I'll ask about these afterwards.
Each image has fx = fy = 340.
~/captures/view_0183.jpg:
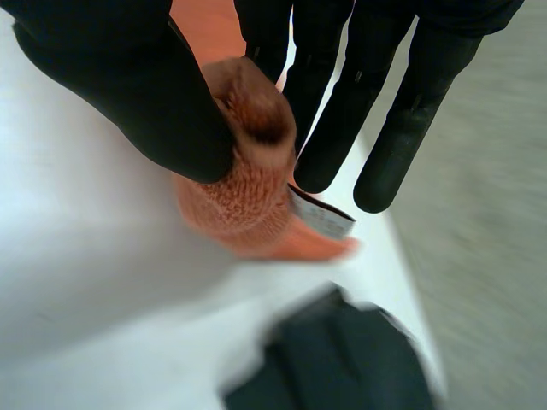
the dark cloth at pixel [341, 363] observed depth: 10 in.
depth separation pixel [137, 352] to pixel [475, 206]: 13 in.
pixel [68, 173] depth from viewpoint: 9 in.
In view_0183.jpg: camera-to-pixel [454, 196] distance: 23 in.
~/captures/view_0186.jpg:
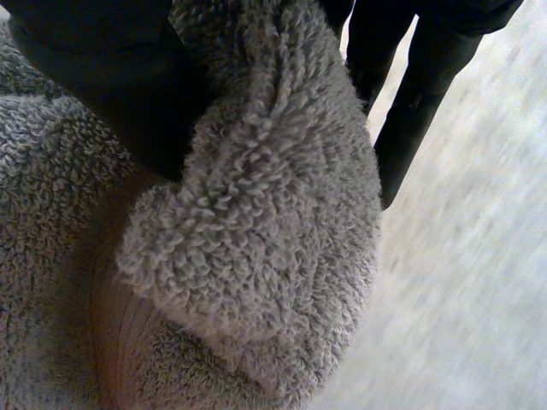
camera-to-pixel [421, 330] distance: 18 in.
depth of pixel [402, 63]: 21 in.
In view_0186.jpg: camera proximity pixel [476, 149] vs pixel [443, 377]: Pixel [443, 377].
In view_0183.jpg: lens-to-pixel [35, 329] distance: 8 in.
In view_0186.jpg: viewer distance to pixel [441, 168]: 20 in.
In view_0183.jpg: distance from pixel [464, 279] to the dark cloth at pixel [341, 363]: 16 in.
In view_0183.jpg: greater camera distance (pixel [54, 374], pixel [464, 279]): Pixel [464, 279].
